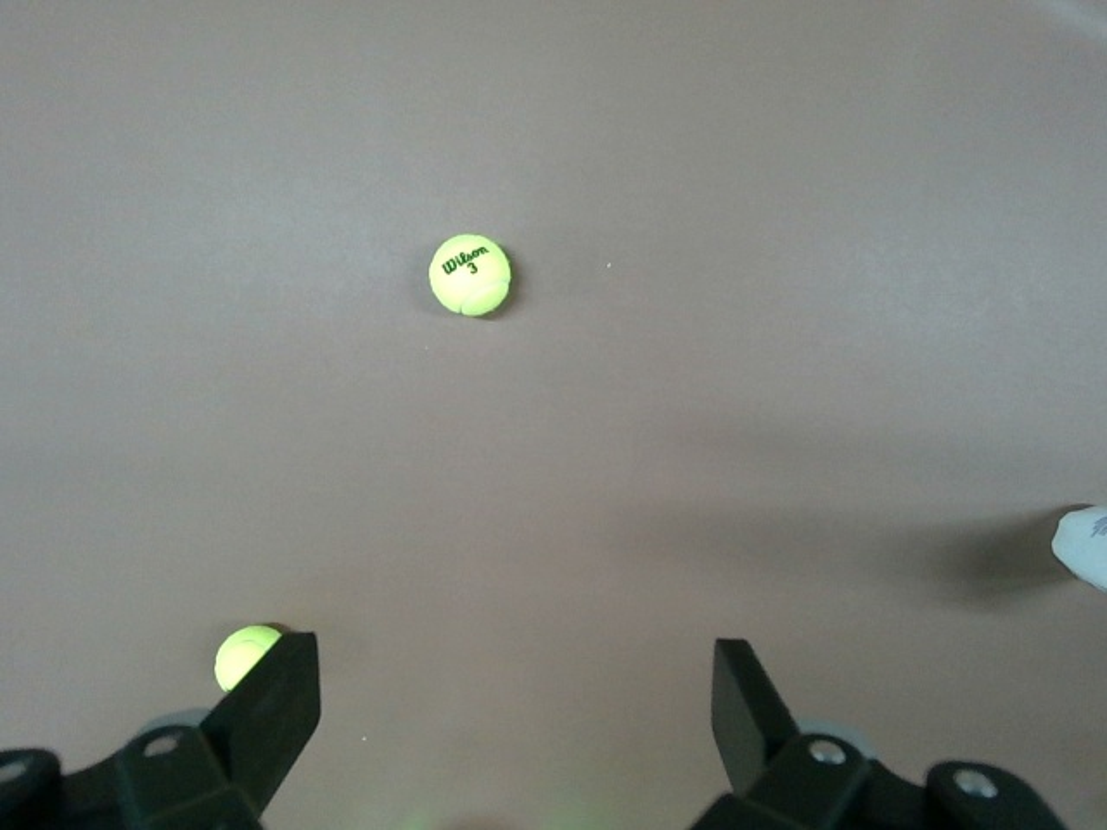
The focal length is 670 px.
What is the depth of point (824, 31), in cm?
58.1
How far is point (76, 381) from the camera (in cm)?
63.9
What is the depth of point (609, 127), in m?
0.60
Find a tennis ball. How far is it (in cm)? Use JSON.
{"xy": [471, 272], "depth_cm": 55.6}
